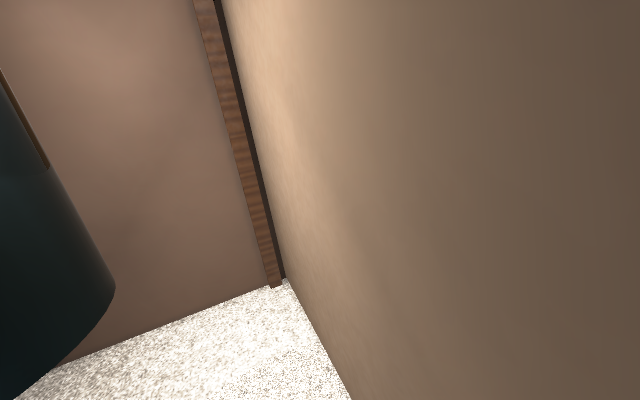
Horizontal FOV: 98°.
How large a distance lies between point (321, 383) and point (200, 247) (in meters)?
0.919

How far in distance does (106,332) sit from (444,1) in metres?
1.974

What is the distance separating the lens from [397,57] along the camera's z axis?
34.5 centimetres

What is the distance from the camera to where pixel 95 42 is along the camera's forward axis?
1122mm

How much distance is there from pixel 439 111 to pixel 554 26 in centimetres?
12.0

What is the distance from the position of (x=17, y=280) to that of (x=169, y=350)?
46.38 inches

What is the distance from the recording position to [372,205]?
1.668 ft

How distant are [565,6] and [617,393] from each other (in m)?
0.297

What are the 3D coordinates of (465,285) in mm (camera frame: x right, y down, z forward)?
(180, 106, 349)

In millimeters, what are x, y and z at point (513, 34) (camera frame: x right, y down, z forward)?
(152, -130, 221)

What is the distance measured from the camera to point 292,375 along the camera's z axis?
1235 mm

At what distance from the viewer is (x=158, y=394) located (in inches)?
48.91

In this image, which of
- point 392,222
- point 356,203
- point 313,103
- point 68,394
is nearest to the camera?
point 392,222

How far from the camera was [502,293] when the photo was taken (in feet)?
0.988

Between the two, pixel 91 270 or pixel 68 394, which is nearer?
pixel 91 270

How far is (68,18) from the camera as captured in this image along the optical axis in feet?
3.513

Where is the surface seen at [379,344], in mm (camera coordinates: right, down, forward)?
(141, 344, 669)

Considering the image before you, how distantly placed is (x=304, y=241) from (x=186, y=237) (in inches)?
30.93

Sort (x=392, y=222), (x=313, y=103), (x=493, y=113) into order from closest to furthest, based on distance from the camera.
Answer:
(x=493, y=113)
(x=392, y=222)
(x=313, y=103)

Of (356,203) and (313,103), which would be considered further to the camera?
(313,103)

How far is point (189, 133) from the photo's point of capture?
4.456ft

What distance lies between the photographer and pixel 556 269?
0.242m

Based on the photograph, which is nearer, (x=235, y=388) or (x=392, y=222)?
(x=392, y=222)
